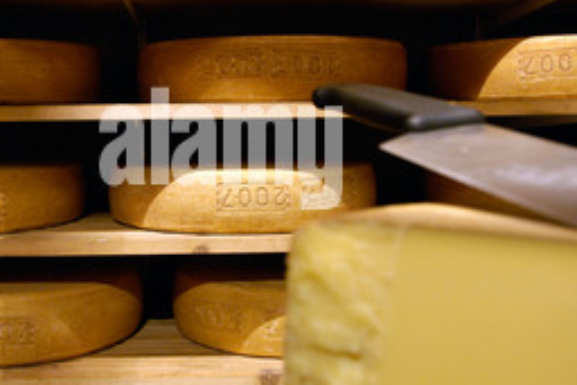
The scene depth at the black knife handle is 0.44 metres.
